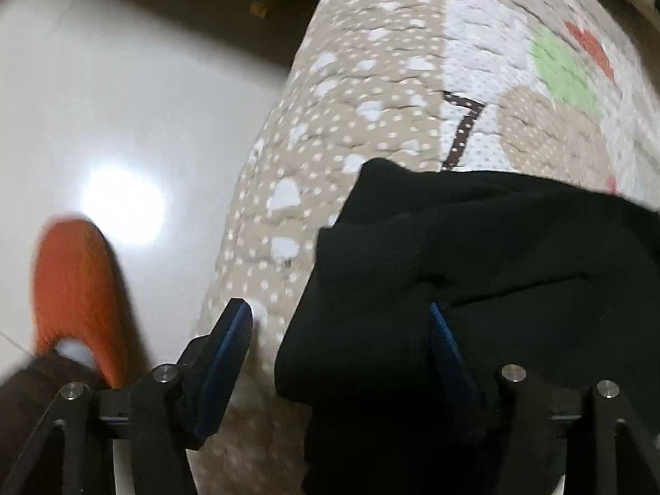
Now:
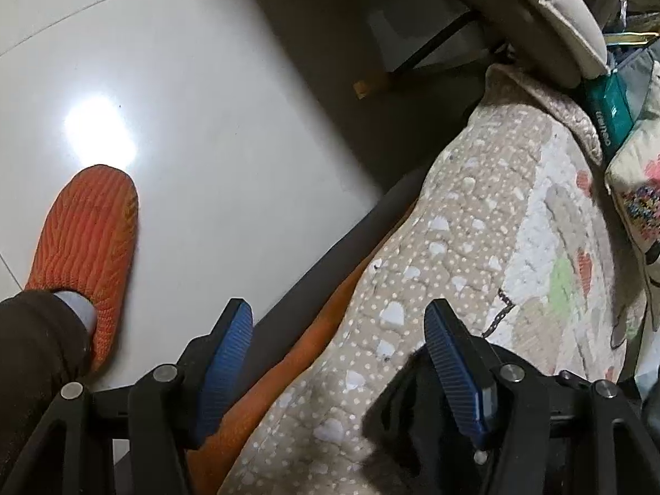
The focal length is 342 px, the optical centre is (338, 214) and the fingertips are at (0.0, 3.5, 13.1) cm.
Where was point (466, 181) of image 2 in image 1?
[351, 4]
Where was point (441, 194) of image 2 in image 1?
[323, 33]
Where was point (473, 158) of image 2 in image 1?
out of view
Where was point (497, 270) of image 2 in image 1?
[428, 69]
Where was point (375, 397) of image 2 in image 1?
[287, 326]
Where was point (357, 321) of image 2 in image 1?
[240, 229]
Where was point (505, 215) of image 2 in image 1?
[414, 8]
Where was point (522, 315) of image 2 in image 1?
[507, 114]
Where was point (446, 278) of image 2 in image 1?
[348, 114]
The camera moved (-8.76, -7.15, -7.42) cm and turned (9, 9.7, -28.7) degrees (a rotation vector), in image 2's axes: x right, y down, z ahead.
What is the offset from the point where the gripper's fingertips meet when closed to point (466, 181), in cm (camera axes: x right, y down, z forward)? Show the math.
Match in image 1: (351, 4)
Lens distortion: too large to triangulate
Depth ≈ 31.0 cm
Right of the camera ≈ 12.3 cm
Down from the camera ≈ -3.2 cm
From the fingertips = (right, down, depth) - fingertips = (12.3, -3.2, 31.0) - (0.0, 3.5, 13.1) = (12.3, -6.7, 17.9) cm
Between the fingers? no
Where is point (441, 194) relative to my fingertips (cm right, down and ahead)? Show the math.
Match in image 1: (323, 33)
Lens distortion: significant, but it mostly cancels in the depth
Without the rotation = (323, 33) rotated by (-9, -9.7, 28.7) degrees = (341, 95)
Disparity in x = 341 - 441 = -100 px
Pixels from centre = 341 - 338 = 3 px
Depth = (focal length × move right - pixels from centre × move ahead) / disparity = (342 × (-8.76) - 3 × (-7.42)) / (-100) = (-2995.92 - (-22.26)) / (-100) = -2973.66 / (-100) = 29.7 cm
Right of the camera ≈ 9.3 cm
Down from the camera ≈ -1.8 cm
From the fingertips = (right, down, depth) - fingertips = (9.3, -1.8, 29.7) - (0.0, 3.5, 13.1) = (9.3, -5.3, 16.6) cm
Between the fingers? no
